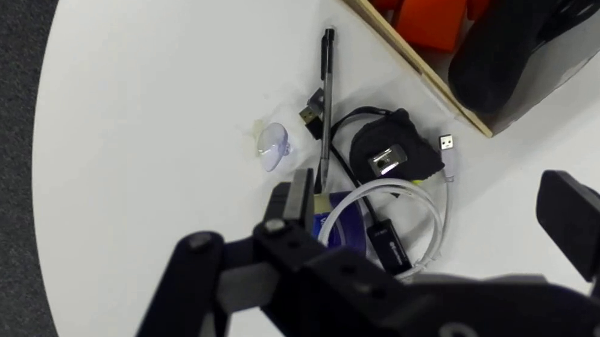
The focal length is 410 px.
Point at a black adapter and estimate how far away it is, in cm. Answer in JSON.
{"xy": [389, 246], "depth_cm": 40.6}
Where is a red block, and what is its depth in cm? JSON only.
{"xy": [432, 13], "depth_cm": 32.6}
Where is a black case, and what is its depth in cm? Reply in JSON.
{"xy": [515, 18], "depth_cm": 30.2}
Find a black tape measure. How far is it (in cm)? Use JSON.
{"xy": [409, 149], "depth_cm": 36.7}
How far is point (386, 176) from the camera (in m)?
0.37
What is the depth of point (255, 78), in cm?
38.6
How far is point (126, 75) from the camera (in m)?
0.38
